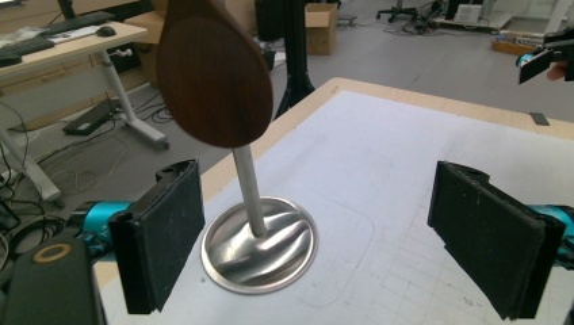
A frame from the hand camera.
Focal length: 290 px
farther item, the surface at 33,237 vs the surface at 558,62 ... the surface at 33,237
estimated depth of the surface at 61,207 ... 1361 millimetres
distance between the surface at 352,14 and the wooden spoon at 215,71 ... 4093 millimetres
